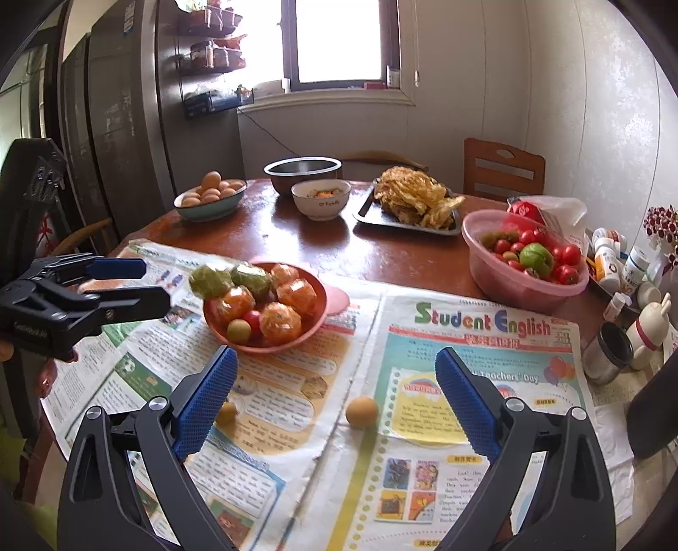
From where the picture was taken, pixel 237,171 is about 124.3 centimeters away.
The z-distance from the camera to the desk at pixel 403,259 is 38.7 centimeters.
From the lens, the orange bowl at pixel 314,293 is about 27.6 centimeters away.
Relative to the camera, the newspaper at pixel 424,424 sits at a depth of 18.8 centimeters.
